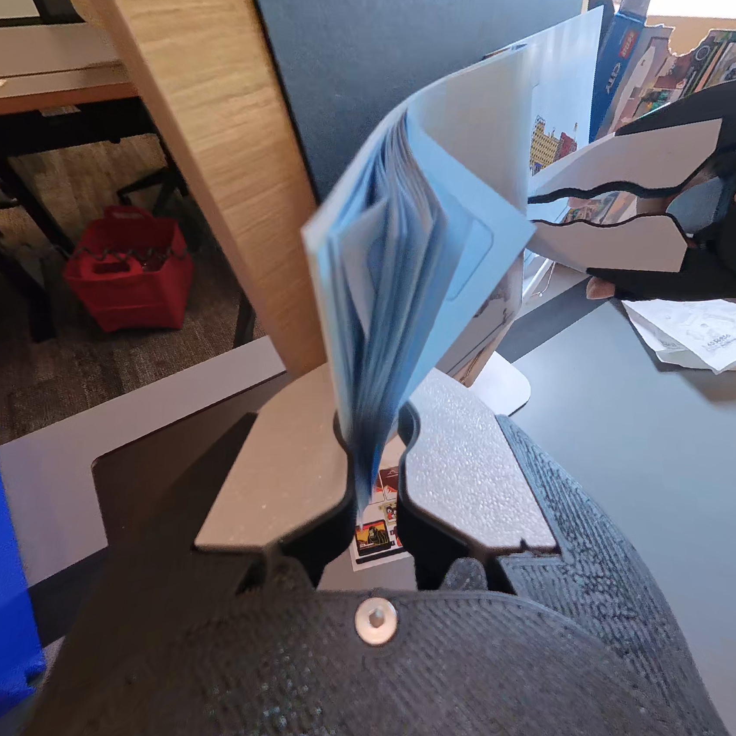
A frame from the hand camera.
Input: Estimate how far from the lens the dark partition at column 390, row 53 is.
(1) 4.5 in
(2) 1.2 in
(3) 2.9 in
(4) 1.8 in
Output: 1
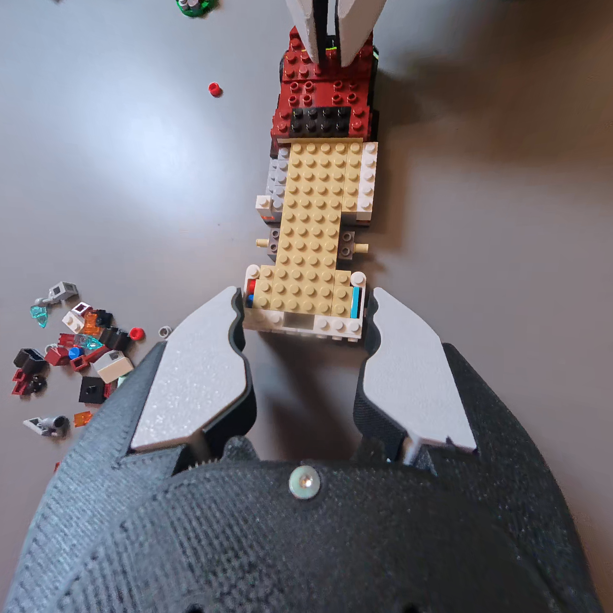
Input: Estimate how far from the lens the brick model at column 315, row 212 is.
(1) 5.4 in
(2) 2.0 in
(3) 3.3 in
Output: 1
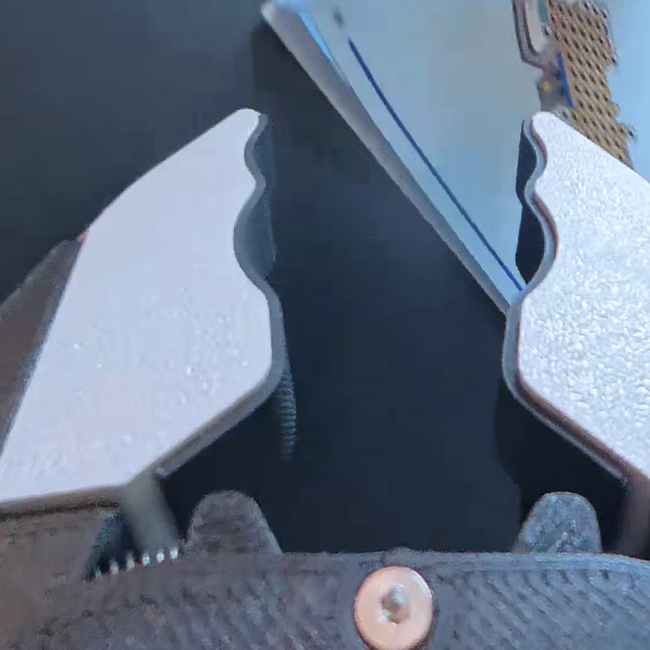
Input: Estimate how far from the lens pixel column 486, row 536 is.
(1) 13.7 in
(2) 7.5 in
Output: 2
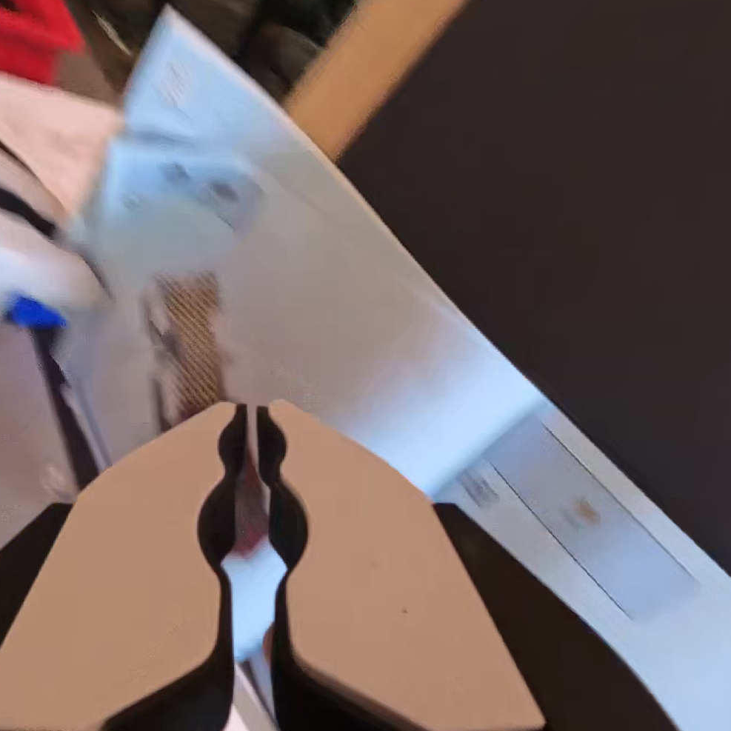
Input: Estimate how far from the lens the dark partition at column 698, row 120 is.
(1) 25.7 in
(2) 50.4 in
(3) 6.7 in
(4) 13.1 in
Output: 3
